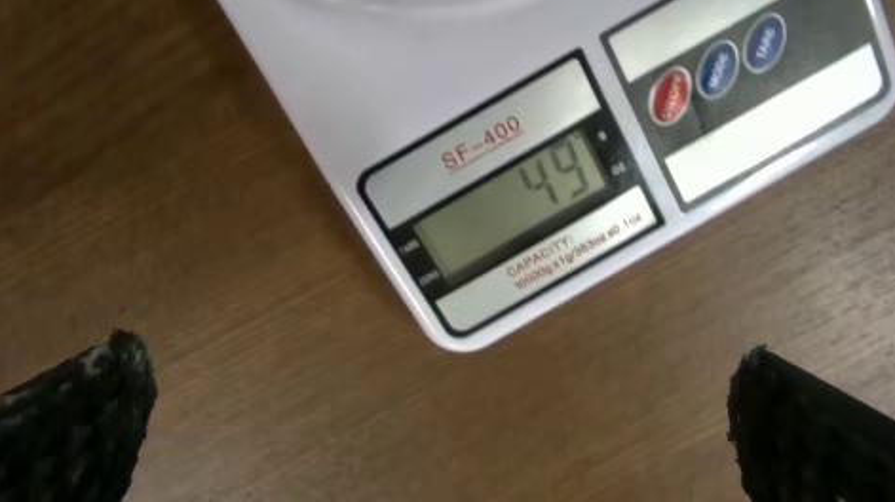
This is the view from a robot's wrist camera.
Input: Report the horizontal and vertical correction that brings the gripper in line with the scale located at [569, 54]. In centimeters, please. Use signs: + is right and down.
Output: (3, -3)
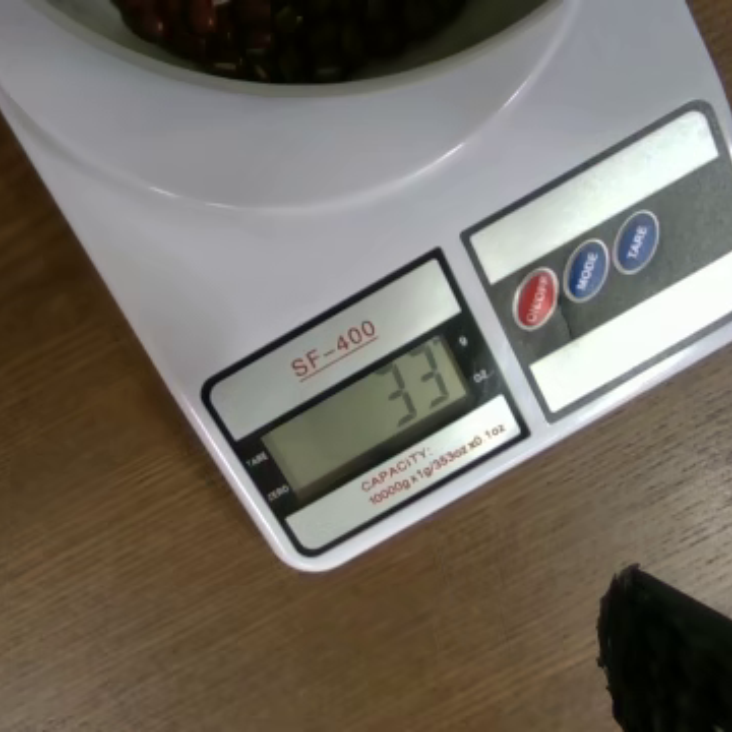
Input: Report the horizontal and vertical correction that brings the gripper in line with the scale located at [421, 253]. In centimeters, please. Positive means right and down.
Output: (3, -3)
